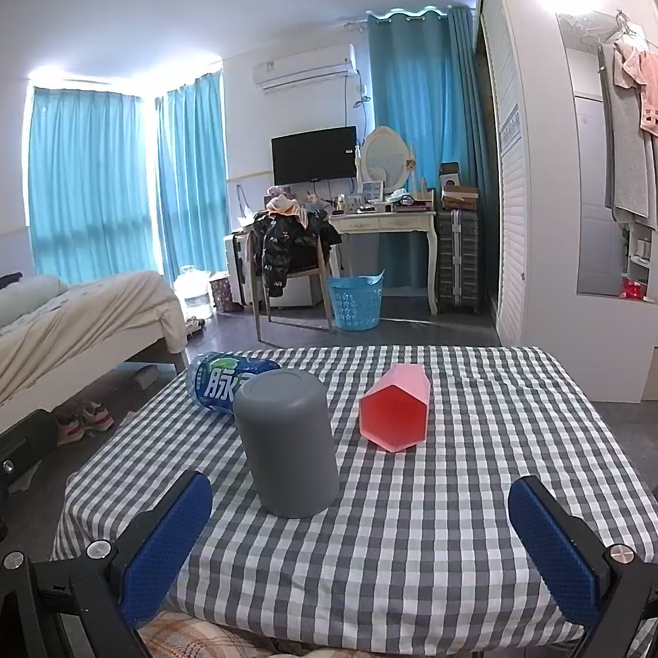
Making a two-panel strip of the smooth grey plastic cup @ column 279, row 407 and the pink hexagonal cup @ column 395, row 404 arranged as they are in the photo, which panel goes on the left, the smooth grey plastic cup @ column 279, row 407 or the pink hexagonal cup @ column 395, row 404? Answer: the smooth grey plastic cup
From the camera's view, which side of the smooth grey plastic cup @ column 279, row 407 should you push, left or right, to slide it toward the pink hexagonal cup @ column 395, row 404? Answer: left
